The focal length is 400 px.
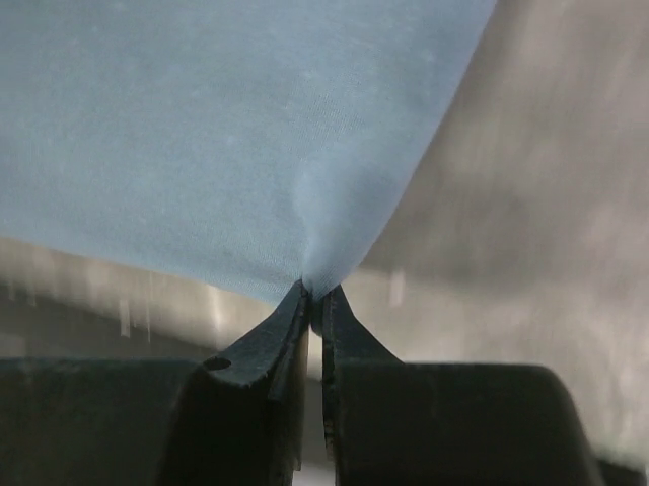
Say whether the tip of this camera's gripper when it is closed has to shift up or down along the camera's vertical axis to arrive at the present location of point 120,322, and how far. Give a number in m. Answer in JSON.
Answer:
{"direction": "down", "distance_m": 0.029}

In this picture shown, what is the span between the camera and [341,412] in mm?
31

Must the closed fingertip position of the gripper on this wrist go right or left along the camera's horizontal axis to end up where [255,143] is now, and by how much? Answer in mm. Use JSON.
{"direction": "left", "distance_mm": 21}

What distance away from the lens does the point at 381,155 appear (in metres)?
0.13

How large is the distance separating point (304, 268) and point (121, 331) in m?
0.15

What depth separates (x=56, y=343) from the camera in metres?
0.25

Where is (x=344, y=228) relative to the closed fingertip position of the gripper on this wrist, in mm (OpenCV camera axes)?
(9, -23, -4)

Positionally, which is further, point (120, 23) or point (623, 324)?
point (623, 324)

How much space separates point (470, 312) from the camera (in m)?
0.18

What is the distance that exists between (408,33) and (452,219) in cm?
7.0

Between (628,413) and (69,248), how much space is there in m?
0.30

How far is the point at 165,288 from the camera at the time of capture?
0.21 m

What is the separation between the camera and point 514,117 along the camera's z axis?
0.13m

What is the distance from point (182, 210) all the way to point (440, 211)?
0.10 meters

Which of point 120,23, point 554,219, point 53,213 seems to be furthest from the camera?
point 53,213

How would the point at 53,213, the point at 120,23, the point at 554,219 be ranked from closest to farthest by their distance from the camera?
the point at 120,23
the point at 554,219
the point at 53,213

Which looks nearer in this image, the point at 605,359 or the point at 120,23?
the point at 120,23

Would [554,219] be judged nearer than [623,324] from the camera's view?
Yes

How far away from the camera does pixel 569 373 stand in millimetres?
197

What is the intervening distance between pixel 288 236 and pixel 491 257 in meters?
0.08

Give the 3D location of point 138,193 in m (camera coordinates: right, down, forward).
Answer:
(-0.076, -0.019, 0.155)

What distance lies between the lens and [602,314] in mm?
171

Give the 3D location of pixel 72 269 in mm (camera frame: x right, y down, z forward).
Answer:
(-138, 15, 209)

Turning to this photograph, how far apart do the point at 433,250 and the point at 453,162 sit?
4.0cm

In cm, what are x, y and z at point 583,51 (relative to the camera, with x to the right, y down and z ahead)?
(7.3, -5.5, 11.4)

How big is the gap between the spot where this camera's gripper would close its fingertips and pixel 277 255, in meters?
0.02

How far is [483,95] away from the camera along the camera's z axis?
126mm
